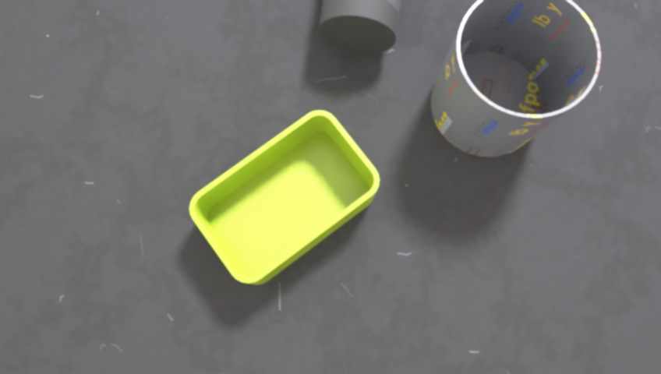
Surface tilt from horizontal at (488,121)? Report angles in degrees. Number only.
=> 90
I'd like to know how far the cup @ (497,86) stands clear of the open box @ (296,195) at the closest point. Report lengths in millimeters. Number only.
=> 56
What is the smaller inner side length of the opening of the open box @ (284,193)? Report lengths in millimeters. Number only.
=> 56
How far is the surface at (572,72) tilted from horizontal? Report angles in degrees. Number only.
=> 90
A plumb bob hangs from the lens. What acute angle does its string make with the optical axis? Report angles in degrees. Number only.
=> 12
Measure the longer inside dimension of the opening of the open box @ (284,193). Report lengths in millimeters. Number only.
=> 95
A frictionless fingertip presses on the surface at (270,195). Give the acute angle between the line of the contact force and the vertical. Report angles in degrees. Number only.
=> 0
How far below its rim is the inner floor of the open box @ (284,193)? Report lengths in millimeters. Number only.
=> 33
